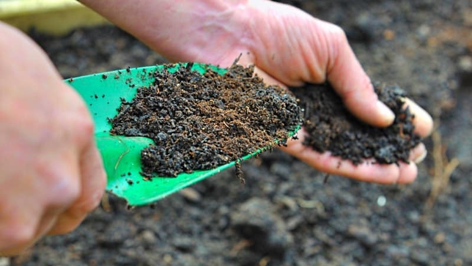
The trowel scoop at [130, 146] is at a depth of 434 millimetres.
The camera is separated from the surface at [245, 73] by 500 millimetres.
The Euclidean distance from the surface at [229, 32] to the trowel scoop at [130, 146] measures 160 millimetres.
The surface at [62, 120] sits 330 millimetres from the camera.
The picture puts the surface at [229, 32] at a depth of 558 millimetres.
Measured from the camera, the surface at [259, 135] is 456 millimetres away.
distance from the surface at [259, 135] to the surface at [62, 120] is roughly 156 millimetres
